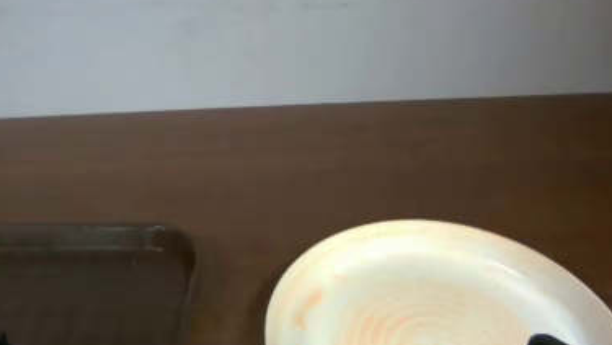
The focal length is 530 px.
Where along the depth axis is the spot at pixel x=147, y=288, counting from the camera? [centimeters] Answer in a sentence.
Looking through the camera, the spot at pixel x=147, y=288 is about 35.1 cm away.

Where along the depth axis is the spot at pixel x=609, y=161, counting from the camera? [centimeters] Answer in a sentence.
Looking through the camera, the spot at pixel x=609, y=161 is about 50.4 cm away.

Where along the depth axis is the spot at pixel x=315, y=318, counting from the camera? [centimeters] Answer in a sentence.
Looking through the camera, the spot at pixel x=315, y=318 is about 31.8 cm away.

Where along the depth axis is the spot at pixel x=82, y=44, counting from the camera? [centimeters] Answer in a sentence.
Looking through the camera, the spot at pixel x=82, y=44 is about 57.0 cm away.

